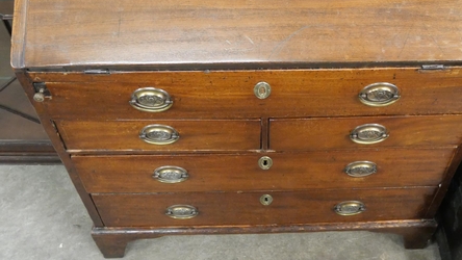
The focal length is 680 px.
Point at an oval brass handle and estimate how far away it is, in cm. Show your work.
Pixel: (151, 100)
Edges: (130, 98), (173, 101)
Size in the image = √((173 - 130)² + (101 - 98)²) = 43 px
Actual size ≈ 8.7 cm
Depth = focal length × actual size / size in the image = 680 × 8.7 / 43 = 137.6 cm
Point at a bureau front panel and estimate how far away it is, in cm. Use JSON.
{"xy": [265, 92], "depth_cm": 137.1}
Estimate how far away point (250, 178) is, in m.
1.59
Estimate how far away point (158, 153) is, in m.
1.52
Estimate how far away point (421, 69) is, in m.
1.35
